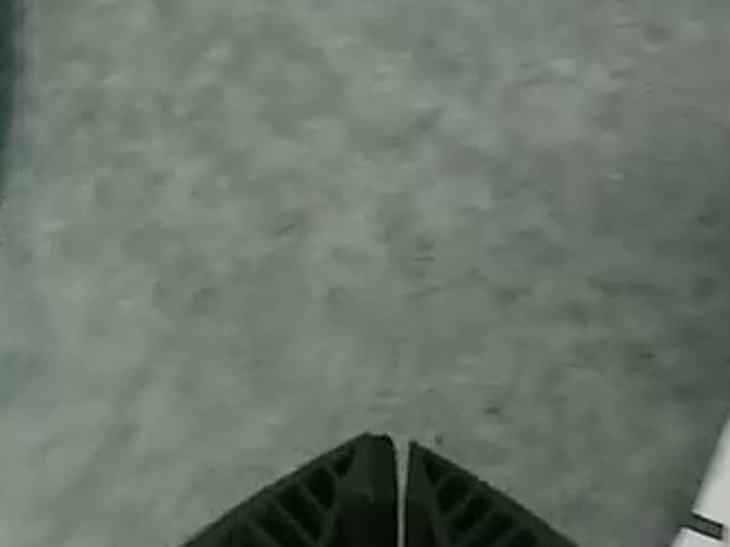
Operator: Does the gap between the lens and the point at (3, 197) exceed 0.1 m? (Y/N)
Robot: Y
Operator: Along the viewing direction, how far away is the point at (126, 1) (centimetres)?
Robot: I'd estimate 27.4 cm.
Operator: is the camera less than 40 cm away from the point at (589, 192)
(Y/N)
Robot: Y
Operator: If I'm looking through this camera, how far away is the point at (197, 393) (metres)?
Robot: That's 0.274 m.
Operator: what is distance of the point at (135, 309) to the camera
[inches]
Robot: The camera is 10.8 in from the point at (135, 309).
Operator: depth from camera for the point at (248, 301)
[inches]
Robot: Depth: 10.8 in.
